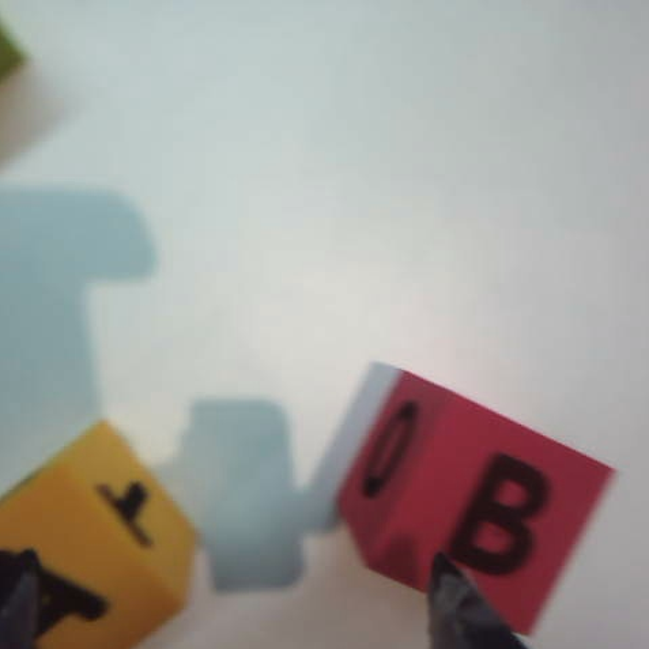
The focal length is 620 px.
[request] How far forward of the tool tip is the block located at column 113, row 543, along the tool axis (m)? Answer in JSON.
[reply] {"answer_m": 0.041}
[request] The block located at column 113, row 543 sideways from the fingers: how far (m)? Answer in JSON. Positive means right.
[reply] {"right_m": -0.035}
